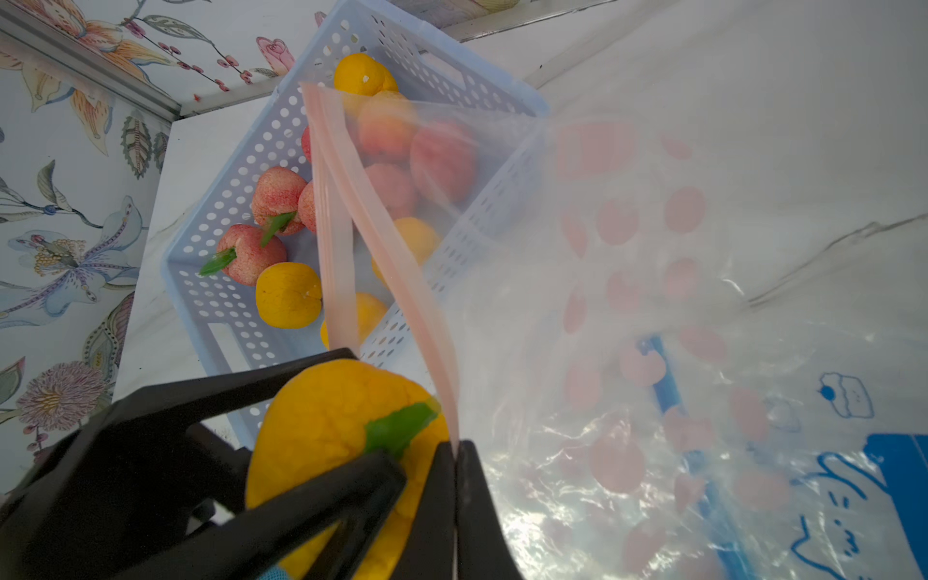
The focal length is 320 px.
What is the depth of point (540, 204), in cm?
29.1
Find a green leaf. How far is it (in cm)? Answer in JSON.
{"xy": [391, 431], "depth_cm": 9.0}
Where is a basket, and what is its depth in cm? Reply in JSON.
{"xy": [440, 73], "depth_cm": 28.7}
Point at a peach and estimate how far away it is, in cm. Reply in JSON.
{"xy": [278, 190], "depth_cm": 32.7}
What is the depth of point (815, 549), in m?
0.196
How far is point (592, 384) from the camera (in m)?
0.252
